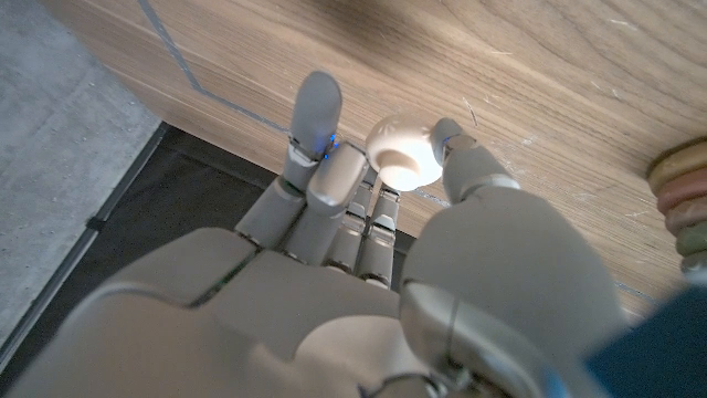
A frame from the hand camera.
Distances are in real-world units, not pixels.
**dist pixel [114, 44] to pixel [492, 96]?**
Around 52.9cm

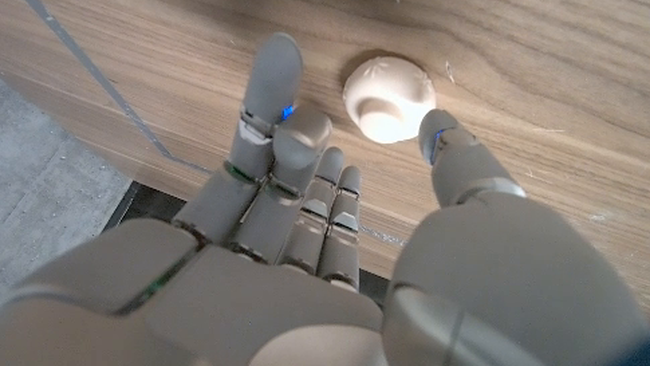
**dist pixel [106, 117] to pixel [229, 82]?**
Around 25.7cm

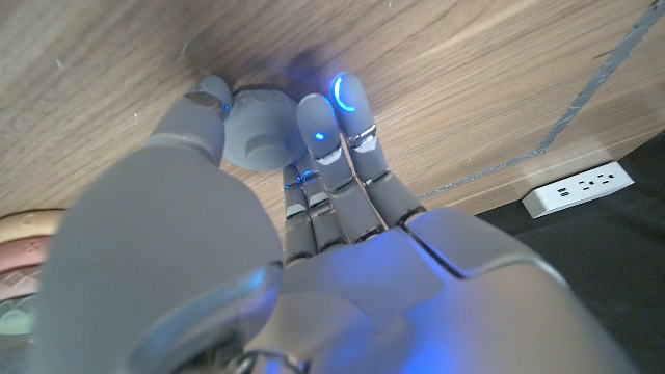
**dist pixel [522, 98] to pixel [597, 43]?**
Around 4.8cm

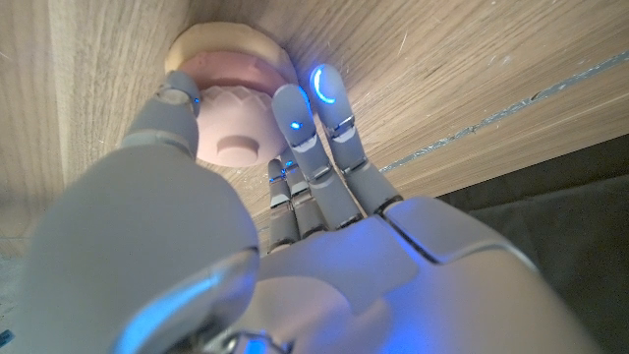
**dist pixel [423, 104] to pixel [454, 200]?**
Around 36.4cm

